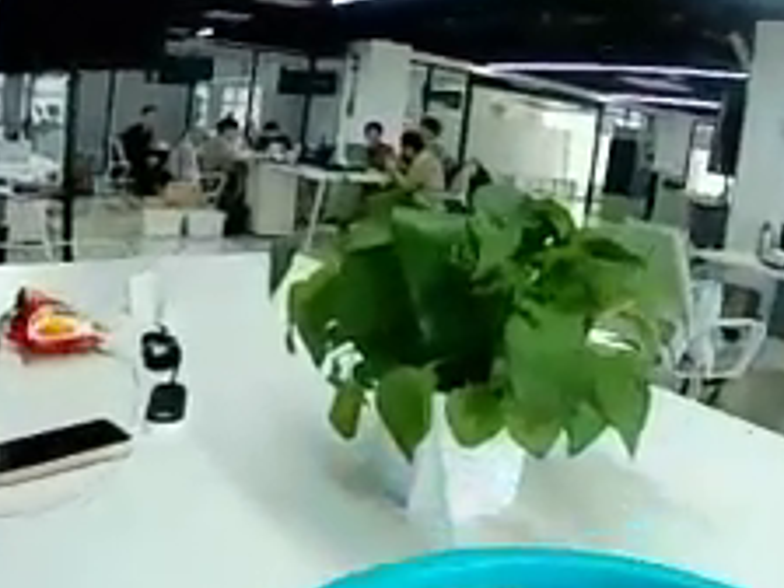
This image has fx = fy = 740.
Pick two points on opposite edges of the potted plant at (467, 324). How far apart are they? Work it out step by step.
Real size ≈ 28.1 cm
Edges: (359, 221), (592, 443)
Size in the image = √((592 − 359)² + (443 − 221)²) = 322 px
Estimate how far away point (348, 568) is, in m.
0.57
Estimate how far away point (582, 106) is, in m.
5.78
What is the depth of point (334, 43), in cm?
598.6
